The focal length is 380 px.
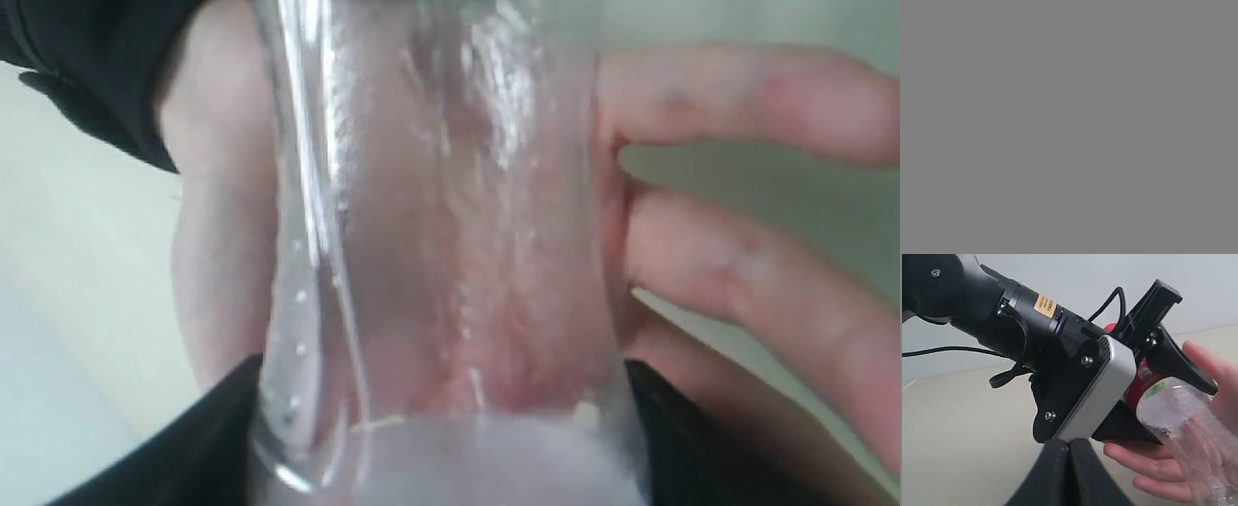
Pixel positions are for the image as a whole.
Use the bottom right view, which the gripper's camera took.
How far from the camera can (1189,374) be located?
0.875ft

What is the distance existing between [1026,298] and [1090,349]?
0.252ft

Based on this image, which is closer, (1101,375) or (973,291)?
(1101,375)

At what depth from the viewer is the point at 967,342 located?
0.912 meters

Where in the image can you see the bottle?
(1212, 454)

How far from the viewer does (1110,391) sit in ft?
0.766

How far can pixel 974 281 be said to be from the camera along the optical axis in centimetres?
26.9

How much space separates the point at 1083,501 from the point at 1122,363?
14.9 centimetres

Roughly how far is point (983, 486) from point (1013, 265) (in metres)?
0.440

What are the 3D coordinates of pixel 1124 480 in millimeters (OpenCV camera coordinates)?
(61, 114, 440)

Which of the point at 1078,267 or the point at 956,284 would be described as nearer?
the point at 956,284

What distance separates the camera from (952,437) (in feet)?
2.252

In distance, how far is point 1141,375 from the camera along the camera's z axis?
28.4 cm

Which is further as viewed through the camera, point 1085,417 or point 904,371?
point 904,371

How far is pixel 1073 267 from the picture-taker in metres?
0.714

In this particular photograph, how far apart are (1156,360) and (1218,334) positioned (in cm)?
43.5

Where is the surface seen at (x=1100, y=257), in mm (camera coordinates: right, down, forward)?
(55, -224, 685)

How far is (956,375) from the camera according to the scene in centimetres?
97.4
